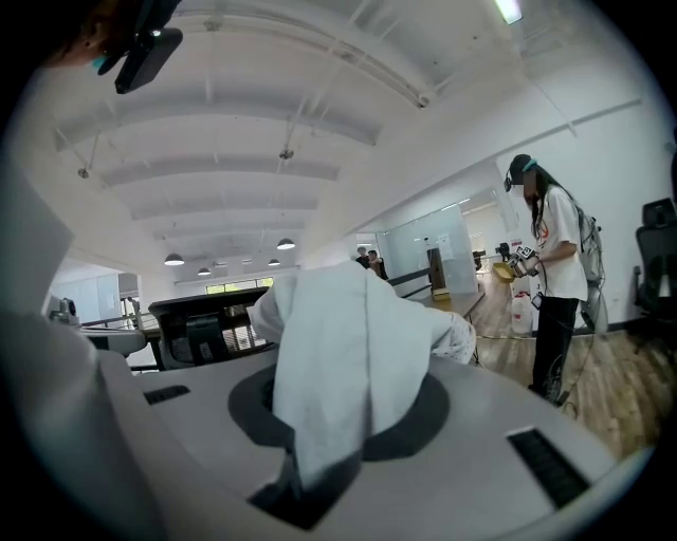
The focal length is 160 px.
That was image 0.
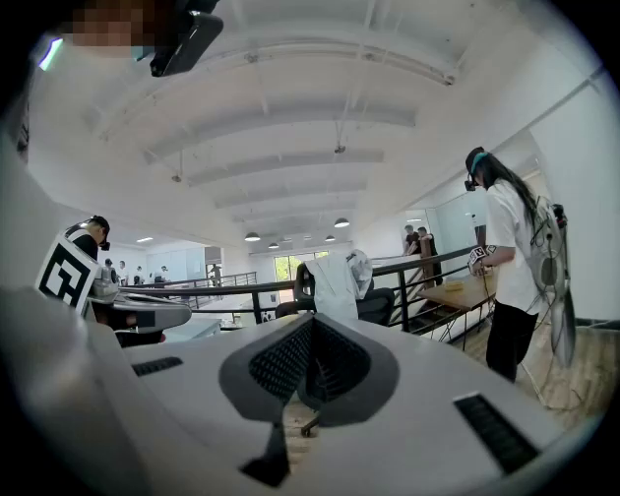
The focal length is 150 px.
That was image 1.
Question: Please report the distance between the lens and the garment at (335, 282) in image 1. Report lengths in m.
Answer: 0.47

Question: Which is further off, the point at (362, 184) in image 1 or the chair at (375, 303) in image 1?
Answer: point at (362, 184) in image 1

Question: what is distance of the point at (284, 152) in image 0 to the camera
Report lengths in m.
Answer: 1.98

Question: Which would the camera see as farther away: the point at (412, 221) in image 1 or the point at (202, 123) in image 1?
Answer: point at (412, 221) in image 1

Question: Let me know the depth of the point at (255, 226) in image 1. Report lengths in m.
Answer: 6.73

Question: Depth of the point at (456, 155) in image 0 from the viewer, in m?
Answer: 1.67

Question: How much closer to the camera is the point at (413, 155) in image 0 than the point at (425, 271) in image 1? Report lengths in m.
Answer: 0.86

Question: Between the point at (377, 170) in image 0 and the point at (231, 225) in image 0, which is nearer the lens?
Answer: point at (377, 170) in image 0

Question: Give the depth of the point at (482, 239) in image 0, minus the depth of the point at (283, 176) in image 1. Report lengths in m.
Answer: -1.23

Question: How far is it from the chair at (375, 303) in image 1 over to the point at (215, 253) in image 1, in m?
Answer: 7.55

